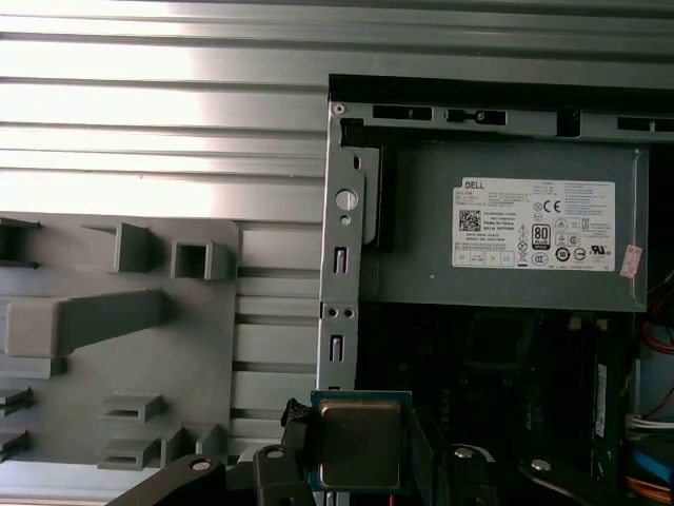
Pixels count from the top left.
[request] Estimate how far from the lens the surface at (237, 82) is.
[reply] 36.1 centimeters.
[request] Estimate how far from the lens the power-supply box seen at (421, 241) is.
[reply] 19.6 centimeters.
[request] Estimate how far from the lens the surface at (44, 91) is.
[reply] 36.2 centimeters.
[request] Estimate how far from the lens the surface at (102, 373) is.
[reply] 34.6 centimeters.
[request] Estimate how far from the lens the surface at (56, 206) is.
[reply] 35.7 centimeters.
[request] Estimate how far from the lens the surface at (348, 197) is.
[reply] 18.4 centimeters.
[request] Estimate how far from the lens the surface at (435, 94) is.
[reply] 18.7 centimeters.
[request] Under 8.5 centimeters from the camera, the surface at (568, 246)? Reply YES or NO.
[reply] NO.
